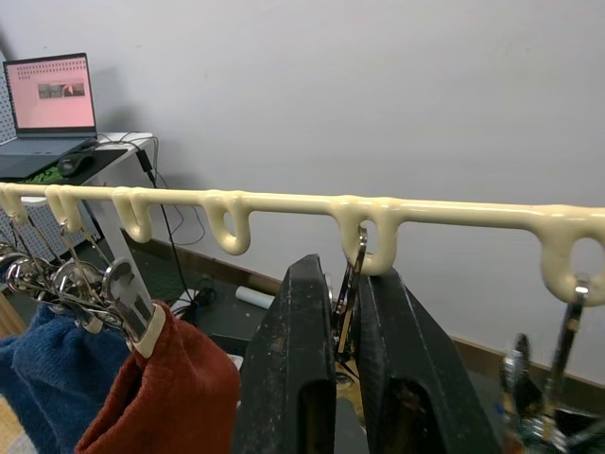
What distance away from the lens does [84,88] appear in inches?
39.85

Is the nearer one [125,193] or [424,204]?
[424,204]

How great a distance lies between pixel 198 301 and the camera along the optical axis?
1.209 meters

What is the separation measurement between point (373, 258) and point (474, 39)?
2.391ft

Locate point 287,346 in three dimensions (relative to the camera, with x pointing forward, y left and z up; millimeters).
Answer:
(64, 3, -21)

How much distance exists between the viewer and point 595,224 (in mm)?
68

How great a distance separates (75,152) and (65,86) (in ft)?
0.726

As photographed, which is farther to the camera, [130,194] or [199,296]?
[199,296]

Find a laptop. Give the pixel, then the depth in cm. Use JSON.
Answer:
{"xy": [47, 94], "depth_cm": 104.0}

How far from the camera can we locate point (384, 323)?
0.069 metres

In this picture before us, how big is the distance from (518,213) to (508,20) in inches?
28.25

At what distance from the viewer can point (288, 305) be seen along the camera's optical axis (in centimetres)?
7.2

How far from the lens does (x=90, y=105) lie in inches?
40.19

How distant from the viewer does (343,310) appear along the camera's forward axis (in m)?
0.082

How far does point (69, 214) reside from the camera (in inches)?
4.75

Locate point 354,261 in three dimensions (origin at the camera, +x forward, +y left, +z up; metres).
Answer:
(0.084, -0.011, -0.008)

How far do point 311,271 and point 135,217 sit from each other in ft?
0.187

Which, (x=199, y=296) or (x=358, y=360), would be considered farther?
(x=199, y=296)

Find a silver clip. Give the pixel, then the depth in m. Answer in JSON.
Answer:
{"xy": [348, 297], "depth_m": 0.081}
